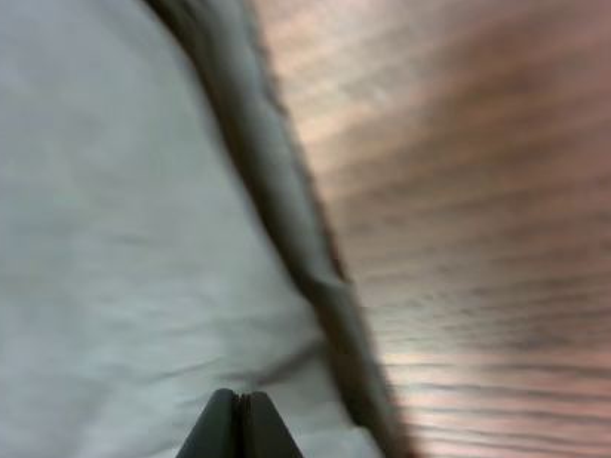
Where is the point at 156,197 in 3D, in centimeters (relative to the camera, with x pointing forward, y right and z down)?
(16.0, -5.1, -1.1)

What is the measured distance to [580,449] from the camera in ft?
0.523

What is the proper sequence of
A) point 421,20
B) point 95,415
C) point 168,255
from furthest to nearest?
point 95,415
point 168,255
point 421,20

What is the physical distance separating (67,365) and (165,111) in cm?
12.7

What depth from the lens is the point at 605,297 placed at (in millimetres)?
140

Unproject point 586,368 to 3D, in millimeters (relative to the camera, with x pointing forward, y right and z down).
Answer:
(149, 80, 40)

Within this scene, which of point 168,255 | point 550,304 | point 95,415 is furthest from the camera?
point 95,415

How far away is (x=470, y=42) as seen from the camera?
0.406 feet

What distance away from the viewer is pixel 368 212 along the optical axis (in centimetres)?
14.6

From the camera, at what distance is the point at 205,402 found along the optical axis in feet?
0.618

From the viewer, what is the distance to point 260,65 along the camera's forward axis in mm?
136

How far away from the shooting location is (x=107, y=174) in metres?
0.161

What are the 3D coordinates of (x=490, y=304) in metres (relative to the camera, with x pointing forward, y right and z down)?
(0.148, 0.053, 0.022)

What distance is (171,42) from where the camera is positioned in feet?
0.456

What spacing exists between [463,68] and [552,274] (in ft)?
0.201

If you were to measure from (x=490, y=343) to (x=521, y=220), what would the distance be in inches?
1.57

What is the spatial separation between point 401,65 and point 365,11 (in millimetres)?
16

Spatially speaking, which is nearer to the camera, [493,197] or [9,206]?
[493,197]

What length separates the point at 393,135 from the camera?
136 mm

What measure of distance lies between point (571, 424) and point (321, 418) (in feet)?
0.258

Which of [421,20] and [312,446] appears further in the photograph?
[312,446]

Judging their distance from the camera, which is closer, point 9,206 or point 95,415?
point 9,206

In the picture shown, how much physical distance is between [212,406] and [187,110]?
0.096 metres
